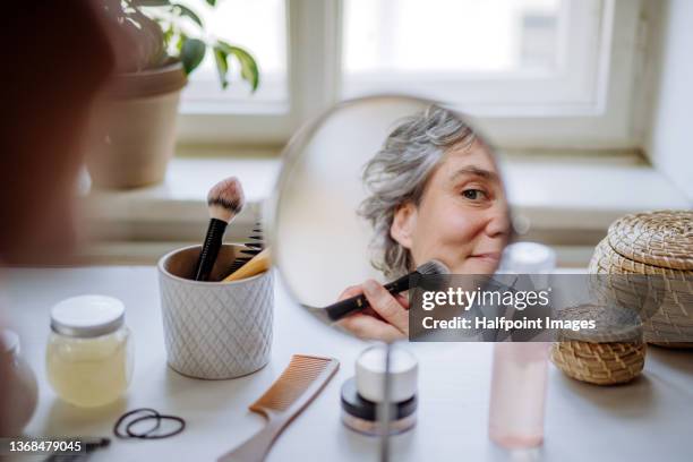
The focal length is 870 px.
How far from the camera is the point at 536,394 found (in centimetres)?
73

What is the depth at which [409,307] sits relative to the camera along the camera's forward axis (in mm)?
689

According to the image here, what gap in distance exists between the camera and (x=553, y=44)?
130 centimetres

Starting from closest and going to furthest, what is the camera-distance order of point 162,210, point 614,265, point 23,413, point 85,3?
1. point 85,3
2. point 23,413
3. point 614,265
4. point 162,210

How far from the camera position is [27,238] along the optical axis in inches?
25.5

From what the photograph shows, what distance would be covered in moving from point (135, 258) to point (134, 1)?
13.1 inches

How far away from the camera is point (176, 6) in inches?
41.1

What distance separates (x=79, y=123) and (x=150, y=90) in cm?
48

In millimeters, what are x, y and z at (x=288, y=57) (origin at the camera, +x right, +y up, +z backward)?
(-82, 244, -1216)

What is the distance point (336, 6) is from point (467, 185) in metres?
0.60

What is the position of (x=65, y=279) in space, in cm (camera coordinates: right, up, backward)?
(-33, -6, -101)

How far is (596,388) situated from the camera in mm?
809

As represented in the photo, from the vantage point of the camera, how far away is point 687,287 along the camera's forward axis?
82cm

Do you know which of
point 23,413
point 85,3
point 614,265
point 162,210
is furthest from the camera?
point 162,210

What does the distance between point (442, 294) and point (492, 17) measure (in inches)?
28.4

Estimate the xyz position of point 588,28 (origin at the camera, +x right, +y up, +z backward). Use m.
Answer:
(0.35, 0.29, -1.25)

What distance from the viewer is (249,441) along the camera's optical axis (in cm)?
72

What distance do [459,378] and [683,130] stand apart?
504mm

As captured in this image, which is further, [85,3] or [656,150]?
[656,150]

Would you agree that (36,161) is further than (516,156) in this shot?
No

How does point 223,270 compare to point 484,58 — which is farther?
point 484,58

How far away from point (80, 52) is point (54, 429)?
1.08ft

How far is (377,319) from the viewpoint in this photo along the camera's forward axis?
69 centimetres
